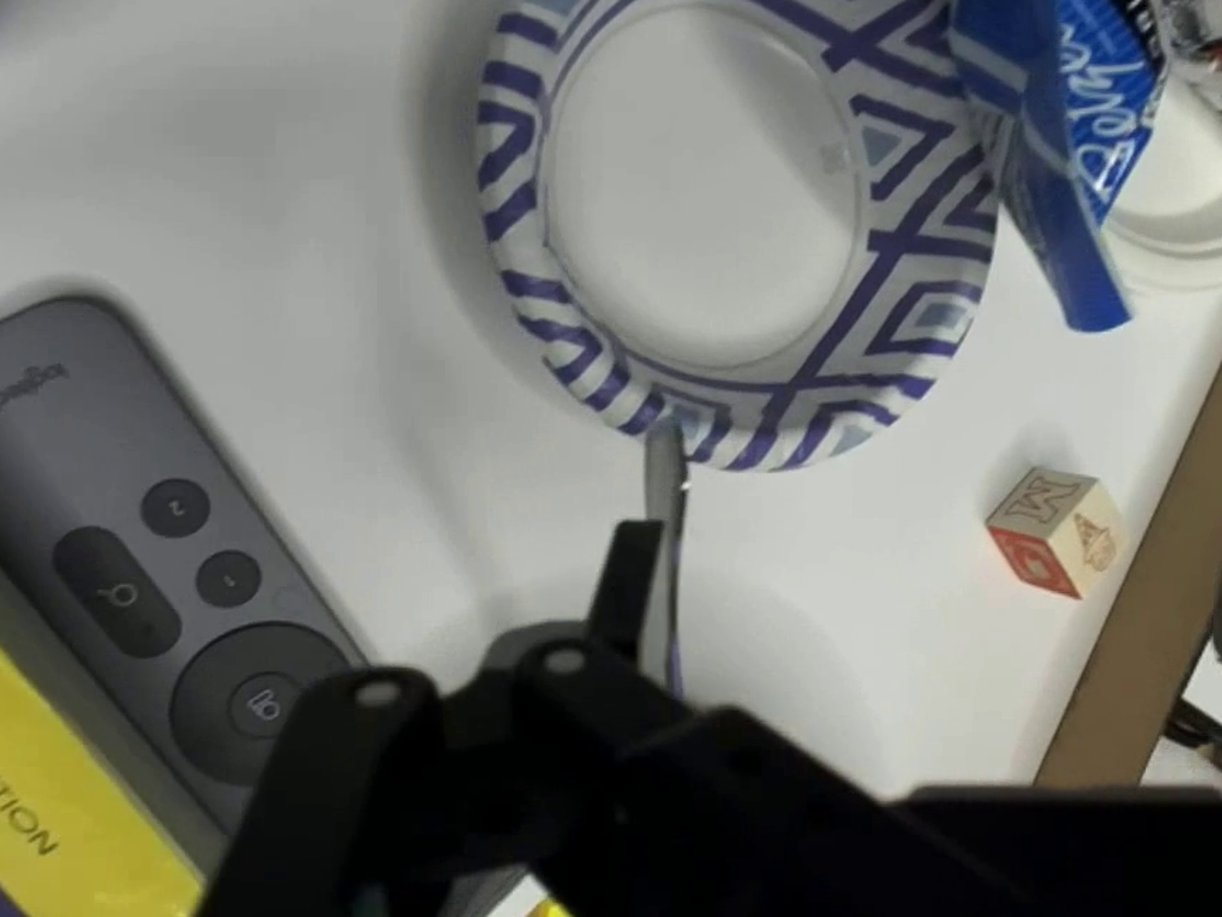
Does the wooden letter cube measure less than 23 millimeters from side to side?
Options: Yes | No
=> No
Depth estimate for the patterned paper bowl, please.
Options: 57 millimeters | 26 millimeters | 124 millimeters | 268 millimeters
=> 268 millimeters
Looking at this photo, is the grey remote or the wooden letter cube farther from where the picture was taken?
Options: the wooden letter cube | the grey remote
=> the wooden letter cube
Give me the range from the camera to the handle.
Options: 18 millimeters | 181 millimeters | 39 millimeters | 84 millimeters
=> 181 millimeters
